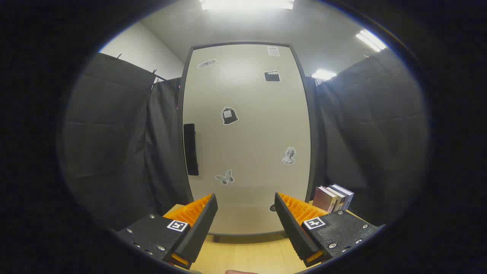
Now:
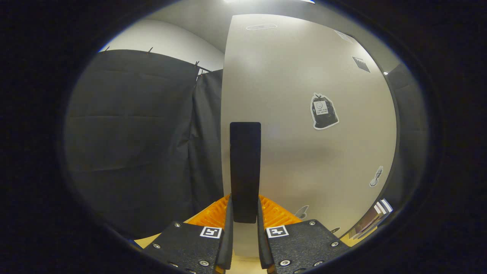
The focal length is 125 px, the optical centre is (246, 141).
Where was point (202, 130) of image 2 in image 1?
[155, 136]
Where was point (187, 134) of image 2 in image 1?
[142, 142]
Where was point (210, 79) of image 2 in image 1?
[164, 88]
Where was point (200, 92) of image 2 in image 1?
[154, 100]
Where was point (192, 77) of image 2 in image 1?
[148, 85]
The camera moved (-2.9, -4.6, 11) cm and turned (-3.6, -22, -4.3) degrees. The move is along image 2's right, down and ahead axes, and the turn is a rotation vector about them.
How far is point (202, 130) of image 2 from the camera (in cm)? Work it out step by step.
Same point in image 1: (155, 136)
Lens distortion: too large to triangulate
Depth by eye ≈ 96.9 cm
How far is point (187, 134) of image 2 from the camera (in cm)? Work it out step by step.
Same point in image 1: (142, 142)
Lens distortion: too large to triangulate
Depth by eye ≈ 103.7 cm
